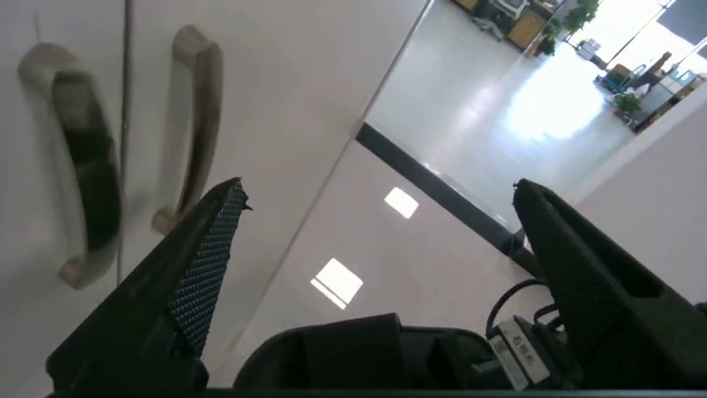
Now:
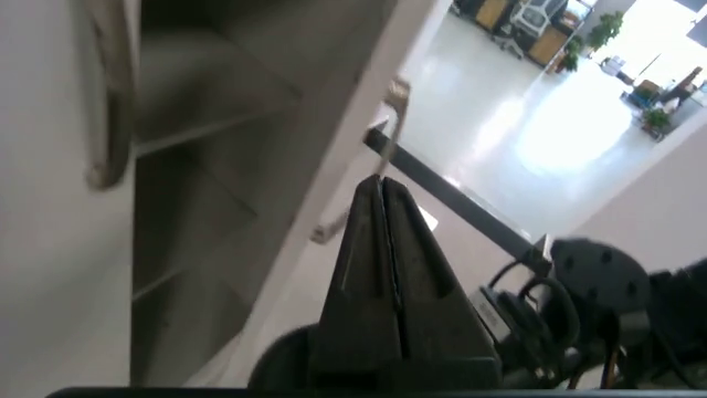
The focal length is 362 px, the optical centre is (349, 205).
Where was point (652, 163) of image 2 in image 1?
[630, 155]
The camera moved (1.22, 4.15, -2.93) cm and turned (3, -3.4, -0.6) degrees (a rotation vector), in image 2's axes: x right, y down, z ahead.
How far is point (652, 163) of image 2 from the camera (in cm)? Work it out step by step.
In image 1: (630, 155)
Lens distortion: too large to triangulate
Depth ~ 106.9 cm
